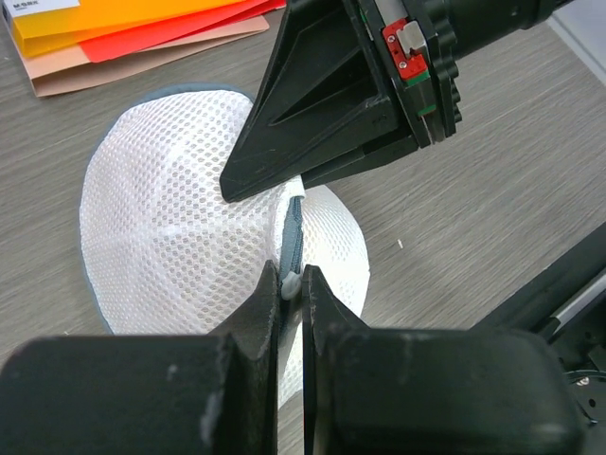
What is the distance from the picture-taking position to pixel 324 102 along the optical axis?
5.52 inches

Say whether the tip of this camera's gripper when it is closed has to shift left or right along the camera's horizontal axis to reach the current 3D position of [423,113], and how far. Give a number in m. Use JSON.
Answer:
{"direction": "right", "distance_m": 0.043}

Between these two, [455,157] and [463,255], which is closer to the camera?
[463,255]

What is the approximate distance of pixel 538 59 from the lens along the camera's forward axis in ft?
1.471

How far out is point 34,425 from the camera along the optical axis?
0.094ft

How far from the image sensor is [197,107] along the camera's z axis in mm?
179

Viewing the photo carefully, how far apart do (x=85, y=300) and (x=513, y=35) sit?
0.548m

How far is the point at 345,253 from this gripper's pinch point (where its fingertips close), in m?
0.063

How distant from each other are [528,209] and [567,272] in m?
0.072

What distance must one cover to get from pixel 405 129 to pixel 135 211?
13.2 centimetres

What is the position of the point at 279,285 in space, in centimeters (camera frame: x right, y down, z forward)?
(-0.8, 1.9, 13.0)

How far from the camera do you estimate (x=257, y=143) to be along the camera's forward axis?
0.153 m

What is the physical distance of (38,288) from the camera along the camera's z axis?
287 millimetres

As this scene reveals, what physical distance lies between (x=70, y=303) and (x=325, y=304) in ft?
0.876

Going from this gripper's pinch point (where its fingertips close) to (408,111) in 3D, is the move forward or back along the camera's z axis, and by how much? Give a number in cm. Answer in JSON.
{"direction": "back", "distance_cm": 2.8}

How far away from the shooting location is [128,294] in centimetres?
19.3

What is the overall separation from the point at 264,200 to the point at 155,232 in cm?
5.9

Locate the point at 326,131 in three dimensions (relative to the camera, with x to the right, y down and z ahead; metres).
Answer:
(0.008, -0.035, 0.134)

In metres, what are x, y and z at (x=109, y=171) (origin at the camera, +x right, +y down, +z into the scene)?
(-0.106, -0.032, 0.200)

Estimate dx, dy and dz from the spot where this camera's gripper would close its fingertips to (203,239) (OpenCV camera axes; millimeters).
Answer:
(-41, -14, 15)

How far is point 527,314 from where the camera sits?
1.130 feet

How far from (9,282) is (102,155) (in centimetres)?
16.2

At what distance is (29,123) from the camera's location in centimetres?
32.7

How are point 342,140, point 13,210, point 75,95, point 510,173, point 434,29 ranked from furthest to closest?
point 510,173
point 75,95
point 13,210
point 342,140
point 434,29

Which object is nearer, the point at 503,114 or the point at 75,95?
the point at 75,95

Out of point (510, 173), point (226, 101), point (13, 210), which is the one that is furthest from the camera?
point (510, 173)

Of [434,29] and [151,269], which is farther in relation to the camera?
[151,269]
